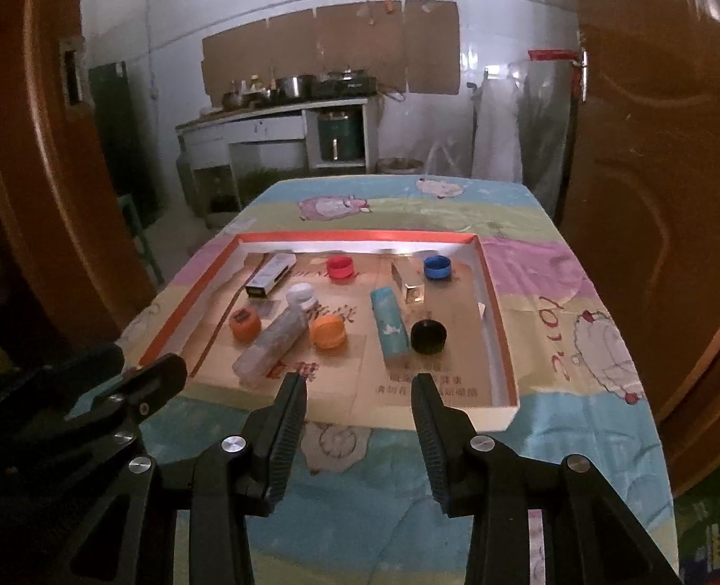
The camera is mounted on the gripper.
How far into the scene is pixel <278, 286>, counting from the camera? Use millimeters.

353 millimeters.

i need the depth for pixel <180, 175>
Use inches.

81.4 inches.

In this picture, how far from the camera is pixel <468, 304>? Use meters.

0.304 meters.

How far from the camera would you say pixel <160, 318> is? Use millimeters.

322 millimeters.

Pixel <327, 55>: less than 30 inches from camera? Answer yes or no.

No.

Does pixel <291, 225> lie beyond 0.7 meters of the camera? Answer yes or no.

No.

